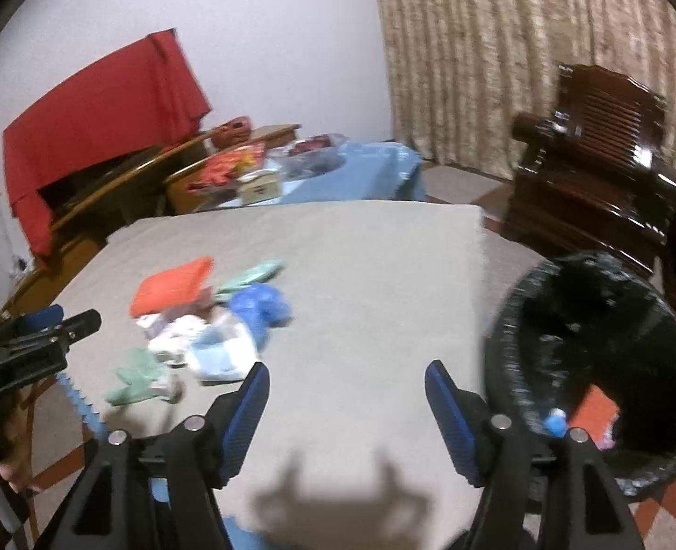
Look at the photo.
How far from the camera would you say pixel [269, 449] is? That's 241 mm.
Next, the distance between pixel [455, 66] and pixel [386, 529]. Close to 2475 mm.
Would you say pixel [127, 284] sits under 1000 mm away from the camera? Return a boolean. True
